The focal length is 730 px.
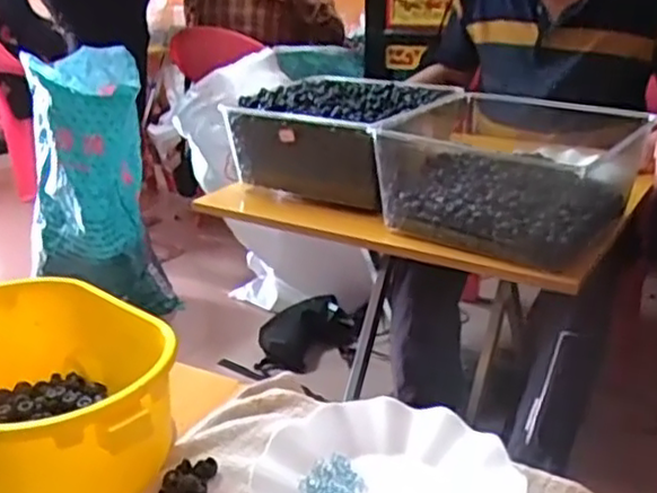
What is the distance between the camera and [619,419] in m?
1.382

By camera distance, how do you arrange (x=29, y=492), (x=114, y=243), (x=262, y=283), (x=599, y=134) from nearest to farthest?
(x=29, y=492), (x=599, y=134), (x=114, y=243), (x=262, y=283)

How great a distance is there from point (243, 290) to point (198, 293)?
16.4 cm

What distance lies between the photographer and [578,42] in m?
1.415

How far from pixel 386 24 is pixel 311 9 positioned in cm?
26.5

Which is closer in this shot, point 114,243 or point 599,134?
point 599,134

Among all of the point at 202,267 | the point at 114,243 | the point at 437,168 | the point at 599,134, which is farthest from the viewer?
the point at 202,267

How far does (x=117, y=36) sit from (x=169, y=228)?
0.705 m

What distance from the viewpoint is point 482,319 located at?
199.5 cm

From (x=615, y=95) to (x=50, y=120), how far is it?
48.01 inches

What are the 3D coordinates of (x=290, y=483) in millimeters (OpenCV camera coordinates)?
(-27, 170, 525)

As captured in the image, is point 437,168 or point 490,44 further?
point 490,44

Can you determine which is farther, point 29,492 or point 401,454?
point 401,454

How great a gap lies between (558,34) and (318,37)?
914 mm

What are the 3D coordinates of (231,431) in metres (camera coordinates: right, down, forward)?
(-0.077, 0.148, 0.585)

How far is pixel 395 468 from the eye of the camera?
543 millimetres

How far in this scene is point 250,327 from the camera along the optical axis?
1760 mm

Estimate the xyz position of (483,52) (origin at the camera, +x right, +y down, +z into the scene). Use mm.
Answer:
(307, -385, 1466)

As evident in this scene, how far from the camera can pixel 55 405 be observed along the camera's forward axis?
0.585m

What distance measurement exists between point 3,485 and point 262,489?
0.168m

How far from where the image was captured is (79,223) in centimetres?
165.3

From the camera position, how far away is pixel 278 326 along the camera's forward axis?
1.678m

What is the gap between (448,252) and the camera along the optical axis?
96.4 cm
